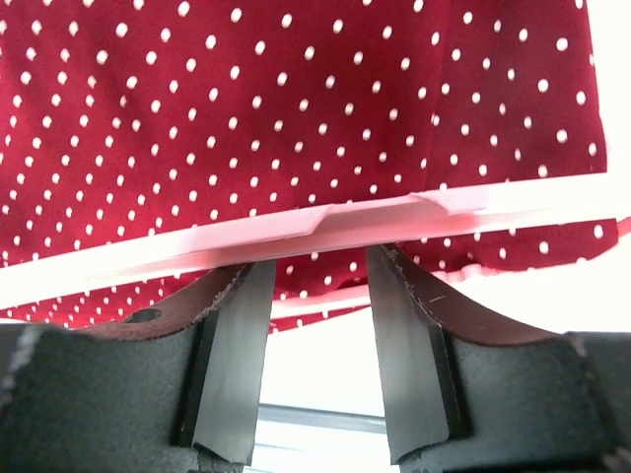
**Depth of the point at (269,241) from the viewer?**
Maybe 11.8cm.

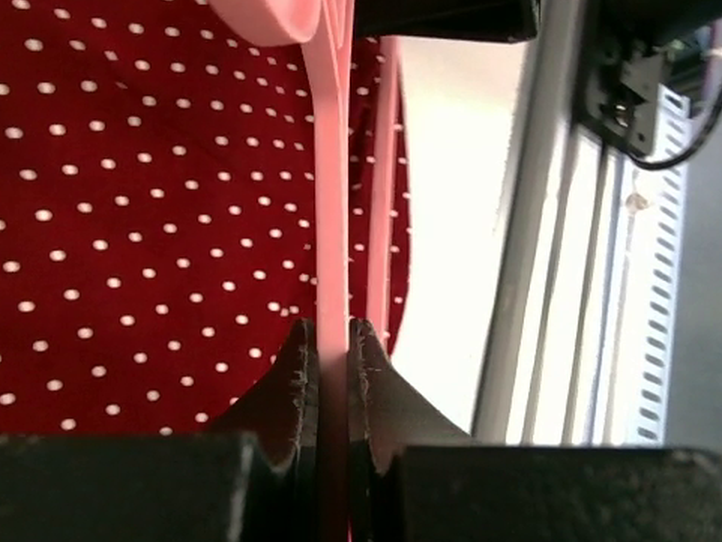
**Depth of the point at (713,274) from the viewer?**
Maybe 42.3cm.

